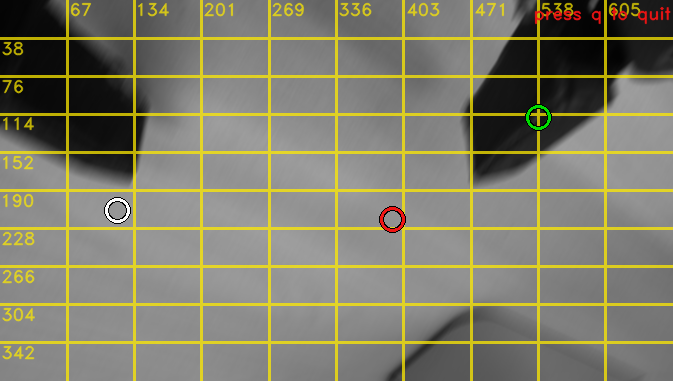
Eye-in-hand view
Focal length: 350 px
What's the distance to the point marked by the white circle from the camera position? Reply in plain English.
From the viewpoint of this photo, the point marked by the white circle is 11.7 cm away.
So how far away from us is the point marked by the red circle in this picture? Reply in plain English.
Relative to the camera, the point marked by the red circle sits at a depth of 13.2 cm.
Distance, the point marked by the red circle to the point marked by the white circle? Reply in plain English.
A straight line from the point marked by the red circle to the point marked by the white circle would be 9.7 cm long.
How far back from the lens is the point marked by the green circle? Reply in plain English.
From the viewpoint of this photo, the point marked by the green circle is 6.0 cm away.
